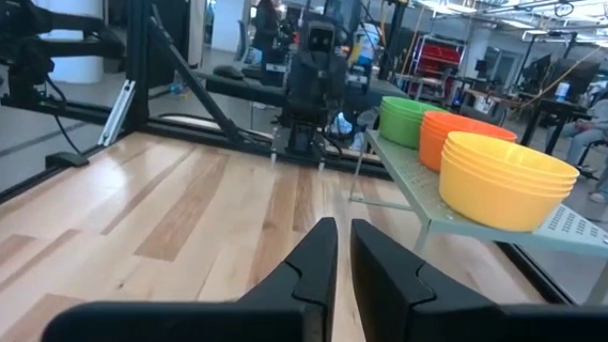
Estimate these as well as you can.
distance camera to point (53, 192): 481 mm
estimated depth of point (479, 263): 525 mm
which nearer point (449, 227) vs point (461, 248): Point (449, 227)
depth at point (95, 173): 556 mm
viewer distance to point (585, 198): 3555 mm
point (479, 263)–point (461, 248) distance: 41 mm
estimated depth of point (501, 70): 3801 mm
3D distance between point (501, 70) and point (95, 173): 4268 mm
